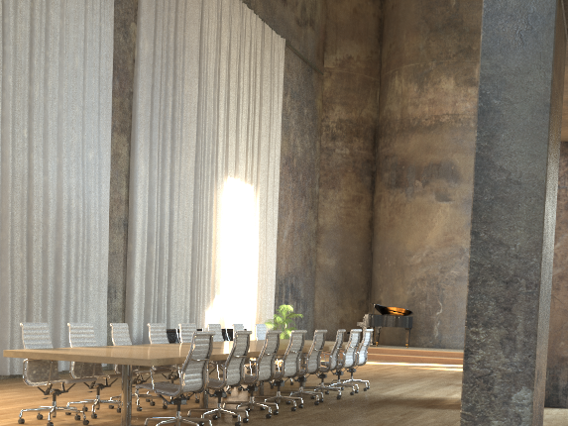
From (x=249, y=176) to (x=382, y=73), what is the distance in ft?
28.4

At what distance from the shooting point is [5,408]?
990 centimetres

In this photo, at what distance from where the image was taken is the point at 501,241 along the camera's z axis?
540cm

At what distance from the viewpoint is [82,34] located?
15.9 meters

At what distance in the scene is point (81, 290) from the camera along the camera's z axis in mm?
15552

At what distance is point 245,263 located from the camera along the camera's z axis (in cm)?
2238

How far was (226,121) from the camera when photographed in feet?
70.8

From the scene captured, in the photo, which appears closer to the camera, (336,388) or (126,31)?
(336,388)

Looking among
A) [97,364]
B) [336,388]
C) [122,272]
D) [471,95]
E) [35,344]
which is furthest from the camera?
[471,95]

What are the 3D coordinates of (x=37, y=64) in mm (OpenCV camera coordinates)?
(-3909, -2285, 14717)

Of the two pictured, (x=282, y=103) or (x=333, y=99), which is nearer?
(x=282, y=103)

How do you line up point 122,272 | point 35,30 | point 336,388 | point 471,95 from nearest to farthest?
point 336,388 → point 35,30 → point 122,272 → point 471,95

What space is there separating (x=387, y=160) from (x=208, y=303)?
1025cm

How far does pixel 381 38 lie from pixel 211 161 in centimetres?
1151

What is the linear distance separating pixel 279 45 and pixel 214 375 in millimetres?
11467

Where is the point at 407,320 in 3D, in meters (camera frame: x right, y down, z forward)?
(3.66, 3.13, 25.53)

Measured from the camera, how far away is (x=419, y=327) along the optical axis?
2665cm

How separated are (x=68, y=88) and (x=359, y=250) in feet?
49.5

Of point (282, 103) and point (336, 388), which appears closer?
point (336, 388)

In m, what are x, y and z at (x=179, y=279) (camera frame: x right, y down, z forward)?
(-2.26, 1.45, 19.09)

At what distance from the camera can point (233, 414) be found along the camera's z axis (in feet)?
29.8

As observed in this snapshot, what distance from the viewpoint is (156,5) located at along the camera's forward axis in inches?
727

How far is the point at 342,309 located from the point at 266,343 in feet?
61.2
